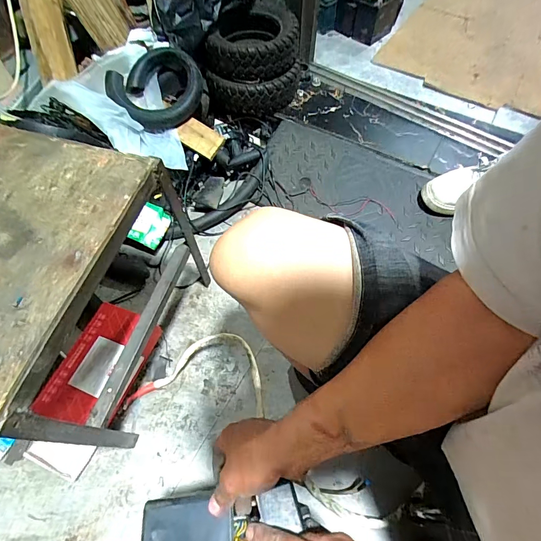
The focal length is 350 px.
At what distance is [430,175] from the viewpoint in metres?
0.882

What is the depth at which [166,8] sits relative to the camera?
87.8 cm

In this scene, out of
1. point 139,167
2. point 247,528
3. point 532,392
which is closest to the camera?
point 532,392

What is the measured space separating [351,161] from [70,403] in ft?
2.665

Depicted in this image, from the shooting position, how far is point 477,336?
26.5 cm

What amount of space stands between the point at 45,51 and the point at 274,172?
0.635 metres

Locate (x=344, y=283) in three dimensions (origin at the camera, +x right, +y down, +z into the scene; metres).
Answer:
(0.069, 0.012, 0.329)

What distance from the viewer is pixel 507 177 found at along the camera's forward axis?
0.251 meters

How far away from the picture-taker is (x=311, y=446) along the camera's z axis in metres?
0.334

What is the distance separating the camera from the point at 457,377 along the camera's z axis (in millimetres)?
272

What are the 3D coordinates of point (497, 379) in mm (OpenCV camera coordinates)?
(174, 83, 266)

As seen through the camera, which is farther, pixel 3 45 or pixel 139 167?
pixel 3 45

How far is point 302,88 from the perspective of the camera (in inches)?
40.83

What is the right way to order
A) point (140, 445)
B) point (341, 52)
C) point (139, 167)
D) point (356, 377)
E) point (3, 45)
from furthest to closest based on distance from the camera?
point (341, 52), point (3, 45), point (140, 445), point (139, 167), point (356, 377)

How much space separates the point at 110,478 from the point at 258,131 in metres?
0.912

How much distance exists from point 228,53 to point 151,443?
2.837 ft

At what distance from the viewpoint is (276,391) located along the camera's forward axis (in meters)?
0.685

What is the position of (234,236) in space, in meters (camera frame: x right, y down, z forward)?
(-0.036, -0.034, 0.346)

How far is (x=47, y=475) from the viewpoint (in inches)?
24.33

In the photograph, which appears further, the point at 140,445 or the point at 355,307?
the point at 140,445

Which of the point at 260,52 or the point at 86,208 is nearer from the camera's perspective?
the point at 86,208

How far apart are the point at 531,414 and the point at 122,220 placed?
17.48 inches

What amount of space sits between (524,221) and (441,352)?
11.2cm
